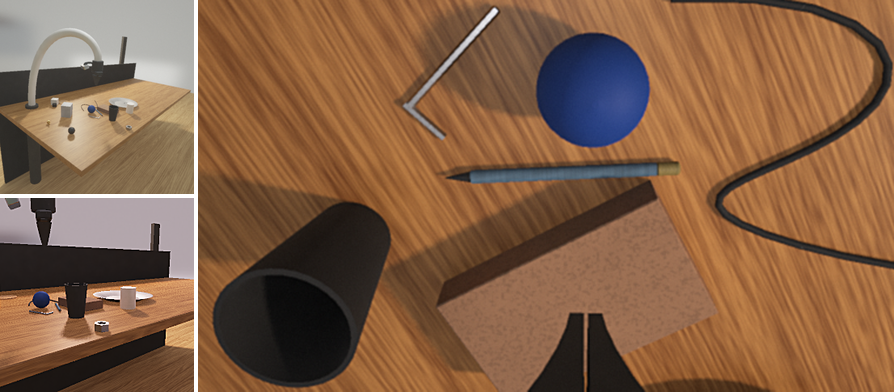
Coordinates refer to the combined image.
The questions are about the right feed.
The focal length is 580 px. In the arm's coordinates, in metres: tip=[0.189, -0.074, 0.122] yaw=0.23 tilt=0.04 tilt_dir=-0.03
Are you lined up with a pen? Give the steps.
Pen: at (568, 172)
Where the gripper would land: (571, 134)
Gap right in the image ≈ -0.001 m
Gap up in the image ≈ -0.036 m
Image right, in the arm's axes = (cos(yaw), sin(yaw)) = (cos(0.23), sin(0.23)) = (0.974, 0.228)
Image up, in the arm's axes = (-sin(yaw), cos(yaw)) = (-0.228, 0.974)
Move = gap right × image right + gap up × image up = -0.001 × (0.974, 0.228) + (-0.036) × (-0.228, 0.974) = (0.007, -0.035) m
Goal = tip + move = (0.189, -0.074) + (0.007, -0.035) = (0.196, -0.109) m
Length of the move = √(0.007² + (-0.035)²) = 0.036 m
Lined up (within 0.02 m)? 0.036 ≥ 0.02, so no
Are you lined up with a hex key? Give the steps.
Hex key: at (444, 68)
Where the gripper would land: (571, 134)
Gap right in the image ≈ -0.068 m
Gap up in the image ≈ 0.022 m
Image right, in the arm's axes = (cos(yaw), sin(yaw)) = (cos(0.23), sin(0.23)) = (0.974, 0.228)
Image up, in the arm's axes = (-sin(yaw), cos(yaw)) = (-0.228, 0.974)
Move = gap right × image right + gap up × image up = -0.068 × (0.974, 0.228) + 0.022 × (-0.228, 0.974) = (-0.071, 0.006) m
Goal = tip + move = (0.189, -0.074) + (-0.071, 0.006) = (0.118, -0.068) m
Length of the move = √((-0.071)² + 0.006²) = 0.071 m
Lined up (within 0.02 m)? 0.071 ≥ 0.02, so no
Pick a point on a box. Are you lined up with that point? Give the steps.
Box: at (577, 274)
Where the gripper would land: (571, 134)
Gap right in the image ≈ 0.005 m
Gap up in the image ≈ -0.089 m
Image right, in the arm's axes = (cos(yaw), sin(yaw)) = (cos(0.23), sin(0.23)) = (0.974, 0.228)
Image up, in the arm's axes = (-sin(yaw), cos(yaw)) = (-0.228, 0.974)
Move = gap right × image right + gap up × image up = 0.005 × (0.974, 0.228) + (-0.089) × (-0.228, 0.974) = (0.025, -0.086) m
Goal = tip + move = (0.189, -0.074) + (0.025, -0.086) = (0.214, -0.160) m
Length of the move = √(0.025² + (-0.086)²) = 0.090 m
Lined up (within 0.02 m)? 0.090 ≥ 0.02, so no
